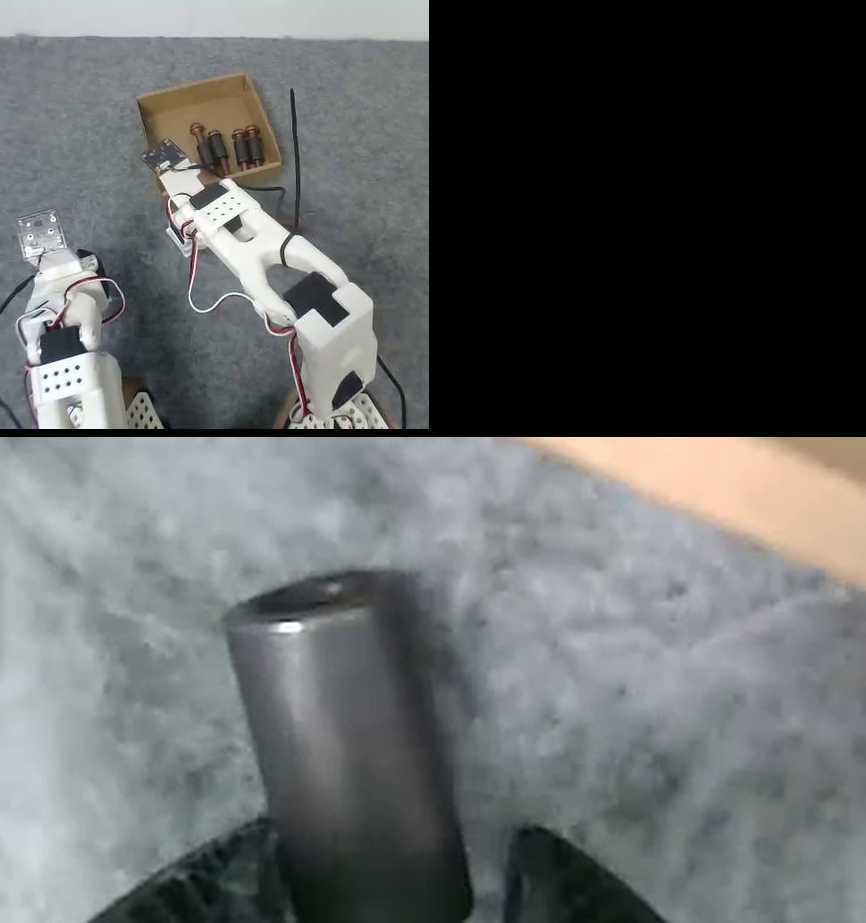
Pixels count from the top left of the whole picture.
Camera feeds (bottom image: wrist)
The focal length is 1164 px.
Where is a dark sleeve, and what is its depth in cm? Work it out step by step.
Position in the image: (349, 760)
Opposite edges: (263, 787), (446, 744)
Span in the image = √((446 − 263)² + (787 − 744)²) = 188 px
Real span ≈ 2.0 cm
Distance = focal length × real span ÷ span in the image = 1164 × 2.0 ÷ 188 = 12.4 cm
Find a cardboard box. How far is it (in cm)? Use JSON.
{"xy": [656, 442], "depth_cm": 8.2}
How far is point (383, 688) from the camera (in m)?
0.114
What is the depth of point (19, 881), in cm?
13.6
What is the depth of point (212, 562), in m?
0.128
